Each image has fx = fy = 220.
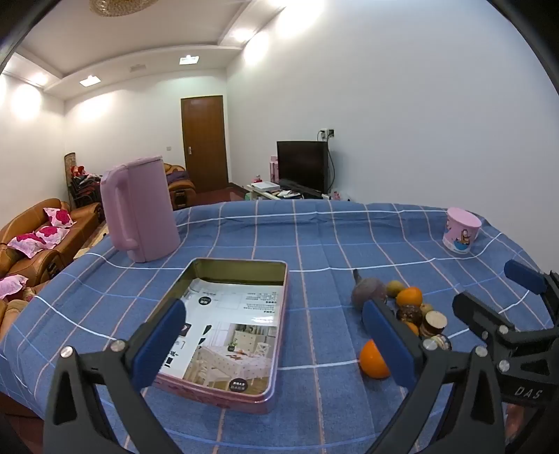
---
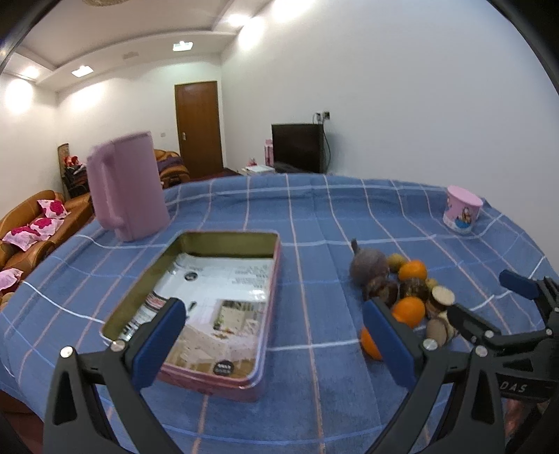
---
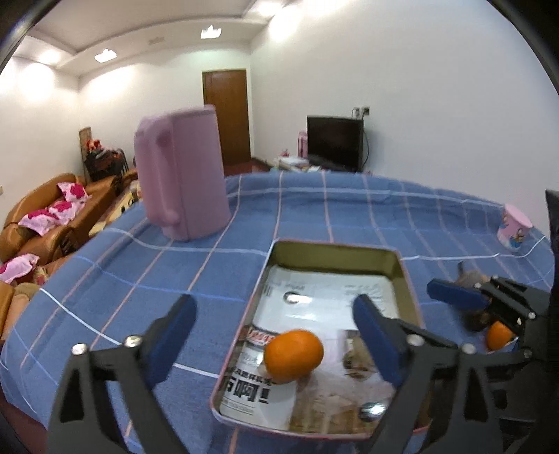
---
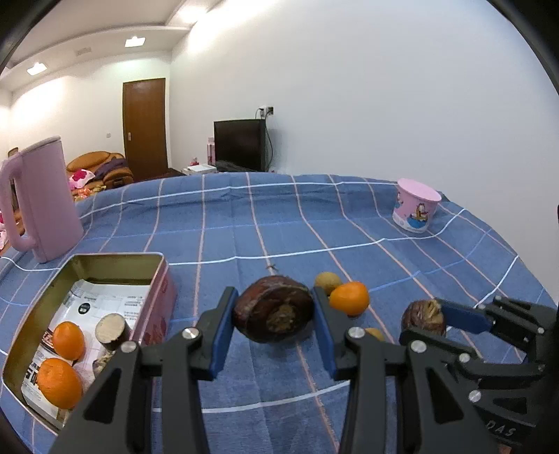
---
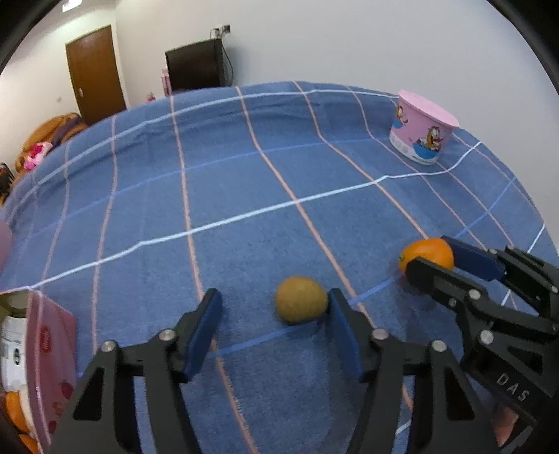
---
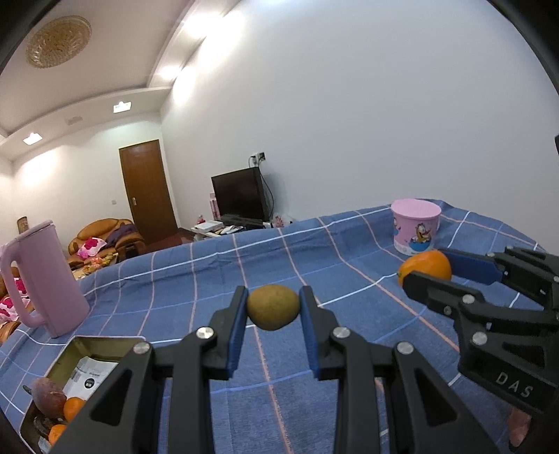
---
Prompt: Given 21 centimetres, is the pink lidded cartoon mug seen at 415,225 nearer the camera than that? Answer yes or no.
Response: No

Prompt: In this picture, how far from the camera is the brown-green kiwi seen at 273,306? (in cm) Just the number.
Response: 10.1

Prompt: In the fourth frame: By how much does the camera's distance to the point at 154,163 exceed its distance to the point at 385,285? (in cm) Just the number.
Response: 340.4

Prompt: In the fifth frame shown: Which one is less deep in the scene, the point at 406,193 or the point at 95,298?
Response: point at 95,298

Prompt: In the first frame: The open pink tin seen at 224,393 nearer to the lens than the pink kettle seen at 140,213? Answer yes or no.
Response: Yes

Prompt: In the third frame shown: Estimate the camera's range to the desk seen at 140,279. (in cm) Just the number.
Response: 25.3

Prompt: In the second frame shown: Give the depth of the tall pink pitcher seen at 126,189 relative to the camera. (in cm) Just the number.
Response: 33.3

